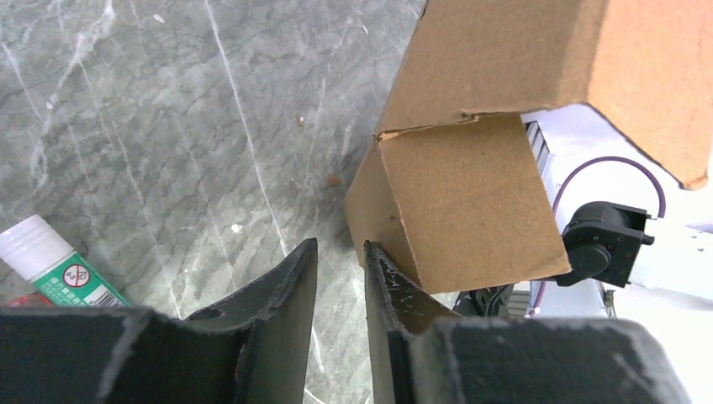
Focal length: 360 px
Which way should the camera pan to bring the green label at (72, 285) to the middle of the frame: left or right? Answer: left
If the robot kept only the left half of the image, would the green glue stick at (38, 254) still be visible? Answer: yes
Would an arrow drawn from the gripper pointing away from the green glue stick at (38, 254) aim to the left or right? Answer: right
